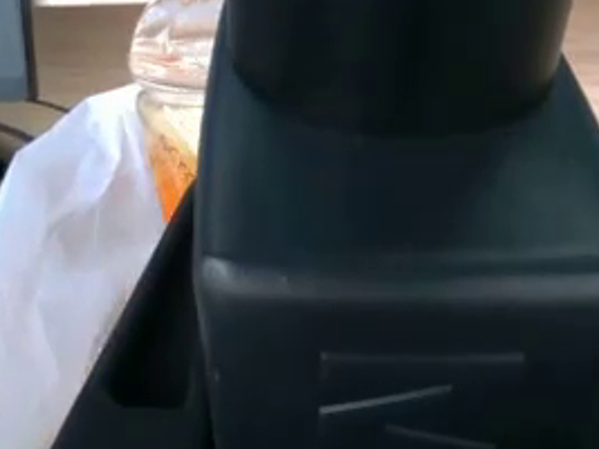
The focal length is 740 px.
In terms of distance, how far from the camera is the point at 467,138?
6.9 cm

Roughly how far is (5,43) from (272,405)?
47.7cm

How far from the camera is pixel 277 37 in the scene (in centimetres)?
6.7

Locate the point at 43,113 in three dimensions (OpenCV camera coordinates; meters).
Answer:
(-0.231, -0.101, 0.660)

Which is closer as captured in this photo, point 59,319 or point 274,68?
point 274,68

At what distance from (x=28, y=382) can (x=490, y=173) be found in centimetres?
25.2

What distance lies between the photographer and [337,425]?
2.74 inches

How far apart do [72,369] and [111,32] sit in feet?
1.18

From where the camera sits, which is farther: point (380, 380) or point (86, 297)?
point (86, 297)

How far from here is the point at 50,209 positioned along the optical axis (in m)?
0.33

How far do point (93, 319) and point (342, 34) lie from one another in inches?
11.78

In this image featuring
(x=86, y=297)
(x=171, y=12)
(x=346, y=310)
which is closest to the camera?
(x=346, y=310)

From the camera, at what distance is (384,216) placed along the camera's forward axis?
6.2 centimetres

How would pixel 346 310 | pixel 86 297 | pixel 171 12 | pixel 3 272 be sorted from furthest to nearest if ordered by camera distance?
pixel 86 297
pixel 3 272
pixel 171 12
pixel 346 310

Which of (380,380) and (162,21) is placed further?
(162,21)

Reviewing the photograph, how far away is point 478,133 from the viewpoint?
0.07 m

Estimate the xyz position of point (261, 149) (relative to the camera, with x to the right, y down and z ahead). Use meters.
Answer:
(-0.004, -0.007, 0.068)

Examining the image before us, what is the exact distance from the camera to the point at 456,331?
0.201 feet

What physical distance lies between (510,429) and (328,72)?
0.124 feet

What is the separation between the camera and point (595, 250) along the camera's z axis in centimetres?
6.0

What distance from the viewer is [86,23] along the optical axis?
597 millimetres

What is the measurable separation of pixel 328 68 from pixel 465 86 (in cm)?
1.3

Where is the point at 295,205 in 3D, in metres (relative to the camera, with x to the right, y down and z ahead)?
(0.000, -0.002, 0.063)
